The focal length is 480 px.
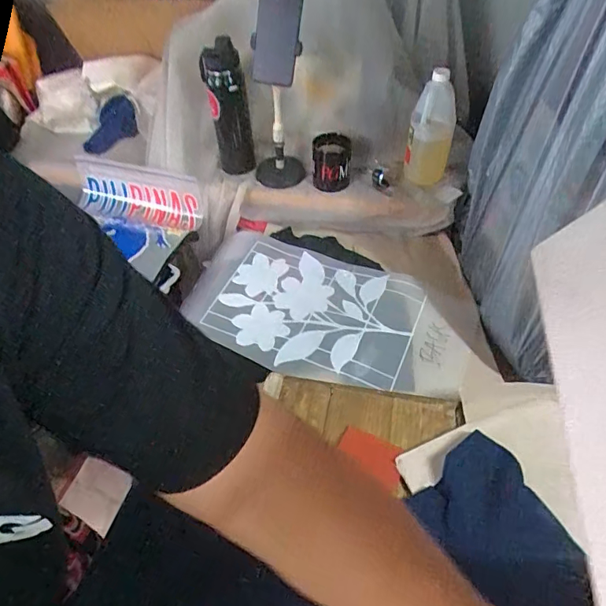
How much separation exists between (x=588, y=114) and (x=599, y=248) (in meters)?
0.476

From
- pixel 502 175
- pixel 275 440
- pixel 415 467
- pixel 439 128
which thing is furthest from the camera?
pixel 439 128

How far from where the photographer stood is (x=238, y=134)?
3.540 ft

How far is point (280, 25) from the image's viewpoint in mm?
847

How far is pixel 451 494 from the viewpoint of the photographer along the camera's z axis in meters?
0.596

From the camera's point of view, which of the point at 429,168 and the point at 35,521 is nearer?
the point at 35,521

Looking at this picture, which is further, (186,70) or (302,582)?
(186,70)

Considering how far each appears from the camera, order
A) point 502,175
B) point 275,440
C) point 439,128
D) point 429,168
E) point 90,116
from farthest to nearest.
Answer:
point 90,116 → point 429,168 → point 439,128 → point 502,175 → point 275,440

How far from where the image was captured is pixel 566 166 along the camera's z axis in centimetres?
64.2

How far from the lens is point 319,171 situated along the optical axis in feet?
3.618

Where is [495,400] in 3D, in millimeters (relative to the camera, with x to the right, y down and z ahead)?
(288, 146, 715)

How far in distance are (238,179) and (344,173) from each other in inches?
9.61

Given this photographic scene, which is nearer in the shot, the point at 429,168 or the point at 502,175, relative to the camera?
the point at 502,175

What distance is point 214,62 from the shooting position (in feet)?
3.180

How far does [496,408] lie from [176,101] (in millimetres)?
911

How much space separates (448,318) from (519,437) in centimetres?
31.3

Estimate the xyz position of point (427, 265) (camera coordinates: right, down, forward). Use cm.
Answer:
(28.7, -8.6, 110.0)

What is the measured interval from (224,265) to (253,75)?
0.424 m

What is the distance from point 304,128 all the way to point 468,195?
402 mm

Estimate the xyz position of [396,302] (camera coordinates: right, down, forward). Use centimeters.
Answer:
(18.8, -0.1, 96.6)

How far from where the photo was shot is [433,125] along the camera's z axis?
0.983 meters

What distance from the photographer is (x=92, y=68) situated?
4.041 feet

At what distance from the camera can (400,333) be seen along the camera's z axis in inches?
35.28
